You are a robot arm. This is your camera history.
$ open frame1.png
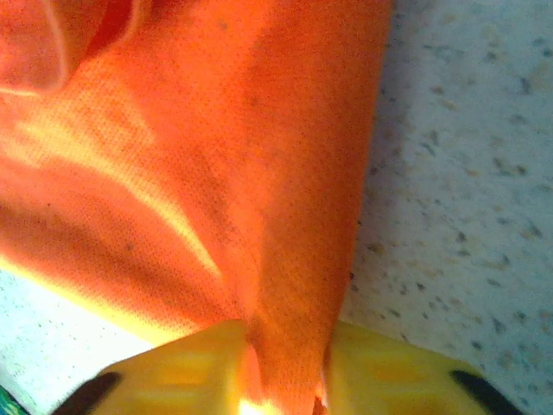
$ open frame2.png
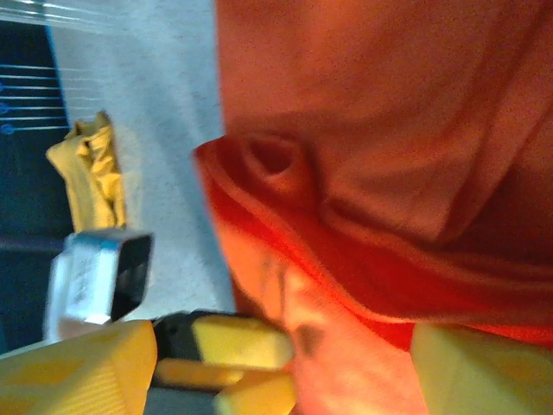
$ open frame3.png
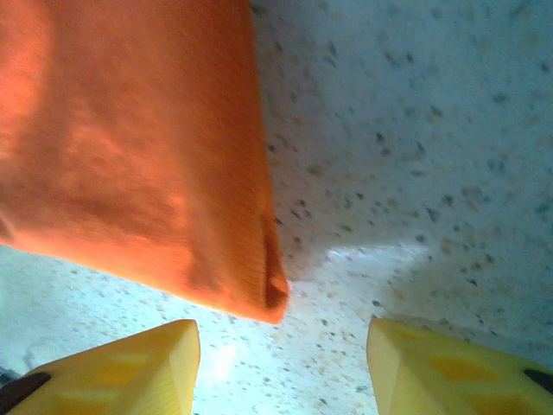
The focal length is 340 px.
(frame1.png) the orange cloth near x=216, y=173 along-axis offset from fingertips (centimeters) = 1.6
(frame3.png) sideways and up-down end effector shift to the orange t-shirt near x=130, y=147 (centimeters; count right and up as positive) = [-4.8, +4.3]
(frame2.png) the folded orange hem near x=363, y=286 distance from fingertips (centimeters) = 3.6
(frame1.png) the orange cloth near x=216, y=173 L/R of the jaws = left
